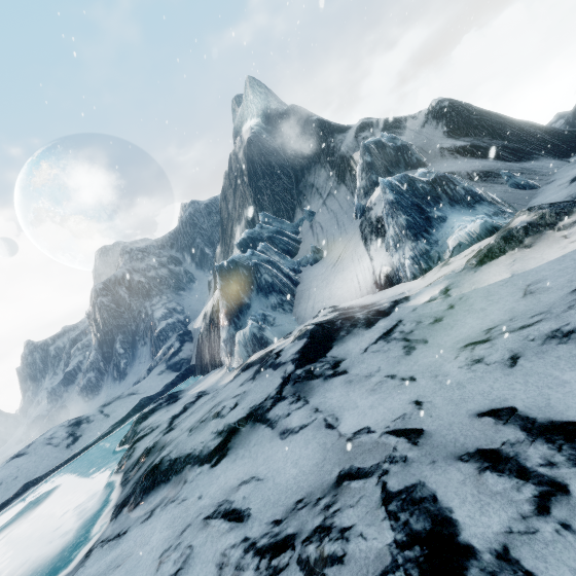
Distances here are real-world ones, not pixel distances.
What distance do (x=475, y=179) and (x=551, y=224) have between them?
14290 mm

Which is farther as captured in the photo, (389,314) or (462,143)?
(462,143)

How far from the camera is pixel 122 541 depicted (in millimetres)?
7912

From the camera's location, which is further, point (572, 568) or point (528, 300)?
point (528, 300)

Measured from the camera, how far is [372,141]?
2836 cm

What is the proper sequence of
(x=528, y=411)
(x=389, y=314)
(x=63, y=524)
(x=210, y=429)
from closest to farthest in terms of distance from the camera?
(x=528, y=411) → (x=210, y=429) → (x=389, y=314) → (x=63, y=524)

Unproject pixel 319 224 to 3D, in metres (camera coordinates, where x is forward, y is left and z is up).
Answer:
(33.82, -3.20, 6.48)

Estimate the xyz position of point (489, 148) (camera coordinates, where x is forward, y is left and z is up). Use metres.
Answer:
(25.71, -15.55, 10.78)

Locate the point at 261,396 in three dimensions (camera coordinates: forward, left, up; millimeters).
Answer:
(10849, 873, -3593)

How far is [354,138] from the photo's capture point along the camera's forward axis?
121ft

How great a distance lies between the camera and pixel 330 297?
22107 millimetres

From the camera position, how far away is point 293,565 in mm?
4028

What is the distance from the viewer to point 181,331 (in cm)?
4882

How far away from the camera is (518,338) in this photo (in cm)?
655

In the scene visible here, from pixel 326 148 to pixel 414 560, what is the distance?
42016mm

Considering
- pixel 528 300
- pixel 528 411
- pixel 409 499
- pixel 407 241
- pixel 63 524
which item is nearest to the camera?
pixel 409 499

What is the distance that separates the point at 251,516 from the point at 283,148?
4522 cm

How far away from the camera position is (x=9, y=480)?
28.1m

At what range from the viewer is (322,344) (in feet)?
40.6

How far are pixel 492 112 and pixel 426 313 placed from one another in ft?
89.7

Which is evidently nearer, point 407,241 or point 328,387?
point 328,387

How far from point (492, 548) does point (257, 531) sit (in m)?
3.57

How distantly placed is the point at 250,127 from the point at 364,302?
4088 centimetres
